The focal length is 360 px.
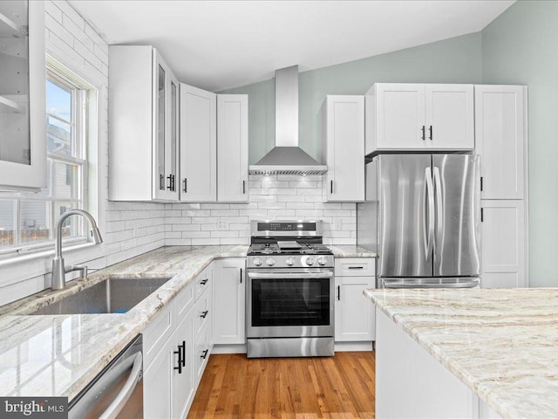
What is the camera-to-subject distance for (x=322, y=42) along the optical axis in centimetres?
335

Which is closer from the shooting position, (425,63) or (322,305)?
(322,305)

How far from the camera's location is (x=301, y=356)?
324cm

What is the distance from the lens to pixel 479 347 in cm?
102

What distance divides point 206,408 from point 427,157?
2.63 meters

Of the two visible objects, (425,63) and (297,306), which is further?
(425,63)

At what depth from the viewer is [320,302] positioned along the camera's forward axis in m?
3.26

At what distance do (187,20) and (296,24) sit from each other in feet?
2.83

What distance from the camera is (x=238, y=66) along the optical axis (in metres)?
3.49

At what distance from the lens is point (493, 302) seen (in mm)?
1500

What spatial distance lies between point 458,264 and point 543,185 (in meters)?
1.00

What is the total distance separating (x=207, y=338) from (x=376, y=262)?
1.60m

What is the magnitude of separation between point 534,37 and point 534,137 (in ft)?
2.80

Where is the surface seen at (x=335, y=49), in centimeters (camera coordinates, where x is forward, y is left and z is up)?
(357, -55, 157)

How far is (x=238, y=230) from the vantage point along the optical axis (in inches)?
157

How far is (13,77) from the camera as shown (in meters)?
0.91

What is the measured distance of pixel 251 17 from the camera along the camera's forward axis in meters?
2.67

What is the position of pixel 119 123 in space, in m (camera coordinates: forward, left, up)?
(2.62, 1.15, 0.62)

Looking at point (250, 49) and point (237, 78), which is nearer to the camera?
point (250, 49)

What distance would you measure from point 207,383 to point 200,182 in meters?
1.76

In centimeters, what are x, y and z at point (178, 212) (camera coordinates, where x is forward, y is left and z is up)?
(397, 110, -3)
